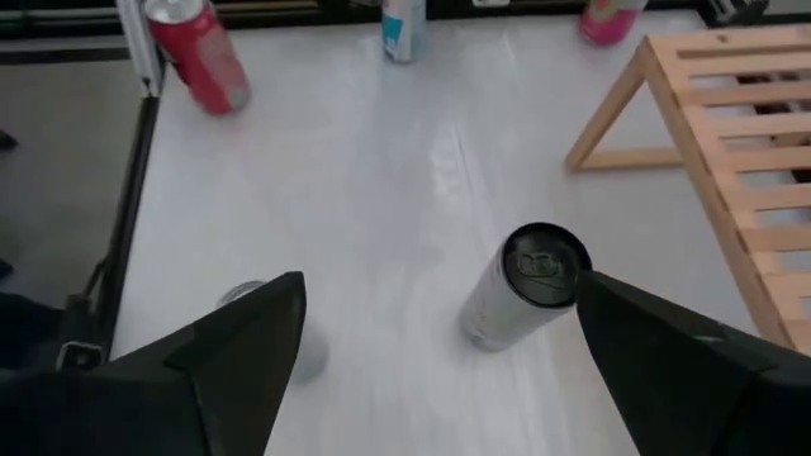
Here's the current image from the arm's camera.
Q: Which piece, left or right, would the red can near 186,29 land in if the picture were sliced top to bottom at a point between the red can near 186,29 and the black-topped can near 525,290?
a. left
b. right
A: a
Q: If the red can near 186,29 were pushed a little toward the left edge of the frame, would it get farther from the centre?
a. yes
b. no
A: a
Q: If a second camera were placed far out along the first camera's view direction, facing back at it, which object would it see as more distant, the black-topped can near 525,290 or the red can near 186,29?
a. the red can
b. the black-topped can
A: b
